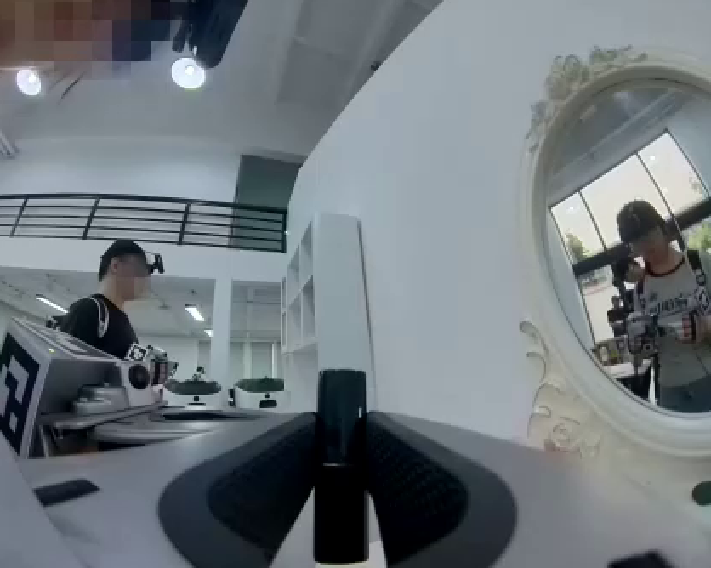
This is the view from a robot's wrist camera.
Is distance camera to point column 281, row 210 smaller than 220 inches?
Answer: yes
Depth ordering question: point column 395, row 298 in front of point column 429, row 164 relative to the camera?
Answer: no
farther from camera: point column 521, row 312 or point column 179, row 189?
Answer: point column 179, row 189
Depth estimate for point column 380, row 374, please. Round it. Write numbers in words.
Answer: forty inches
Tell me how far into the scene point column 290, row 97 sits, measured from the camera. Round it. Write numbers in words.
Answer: one hundred forty-seven inches
